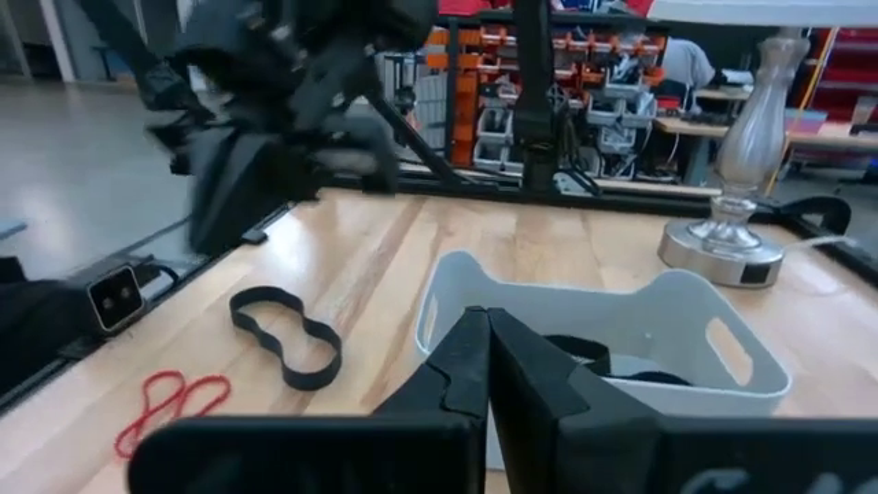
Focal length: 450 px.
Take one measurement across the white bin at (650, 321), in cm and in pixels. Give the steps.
Physical span ~ 19.8 cm
Edge pixels: (428, 284), (780, 366)
Apparent span = sqrt((780 - 428)**2 + (366 - 284)**2) = 361 px
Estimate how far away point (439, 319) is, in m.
0.314
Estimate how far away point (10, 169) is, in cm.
292.0
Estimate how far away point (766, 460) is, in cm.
3.5
